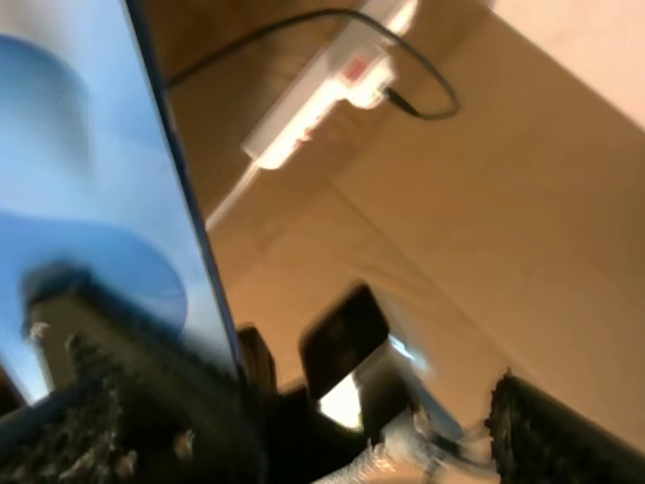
how much do we shift the wrist sideways to center the fingers on the phone at pixel (30, 174)
Round it.
Answer: 7 cm left
I'd like the distance from the camera to the phone at pixel (30, 174). Round it.
Answer: 12 cm
